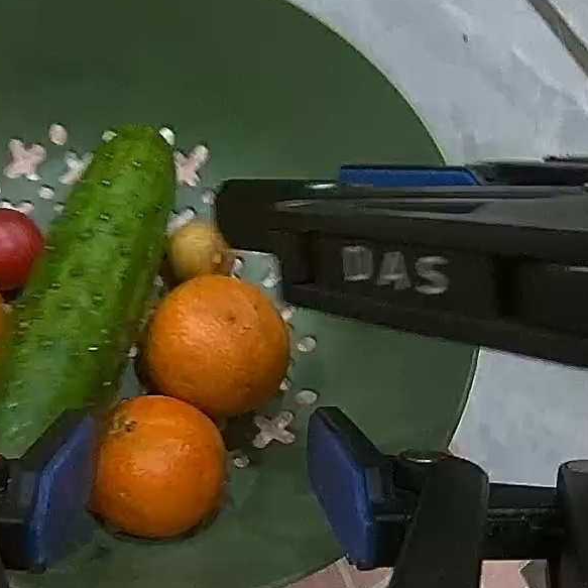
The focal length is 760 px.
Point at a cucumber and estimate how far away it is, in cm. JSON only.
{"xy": [81, 308], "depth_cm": 21.0}
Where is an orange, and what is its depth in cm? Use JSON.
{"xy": [215, 340], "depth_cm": 22.9}
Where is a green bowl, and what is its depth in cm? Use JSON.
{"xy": [64, 48], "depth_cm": 25.5}
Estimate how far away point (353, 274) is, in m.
0.128
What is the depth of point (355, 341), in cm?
25.3
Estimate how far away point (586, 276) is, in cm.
9.1
